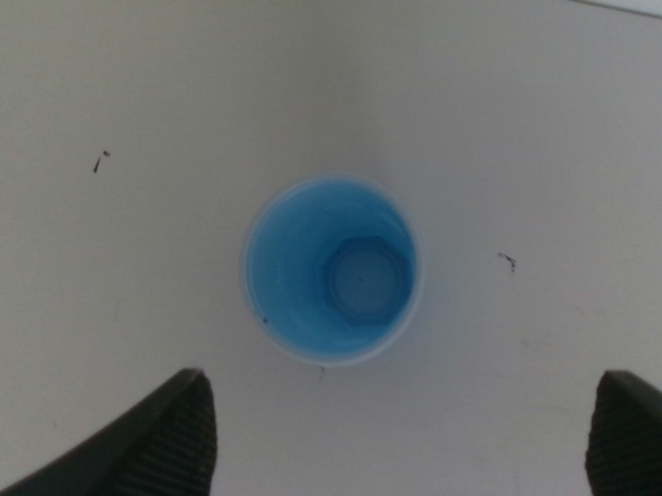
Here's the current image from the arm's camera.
the cup @ 330,270 minus the point at 624,408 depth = 21 centimeters
distance the cup @ 330,270 to the point at 617,143 = 16 centimeters
the point at 440,207 camera range = 32 centimeters
Euclidean distance the point at 57,436 to the point at 330,214 = 18 centimeters
point-to-point distance the point at 393,476–the point at 440,207 = 14 centimeters
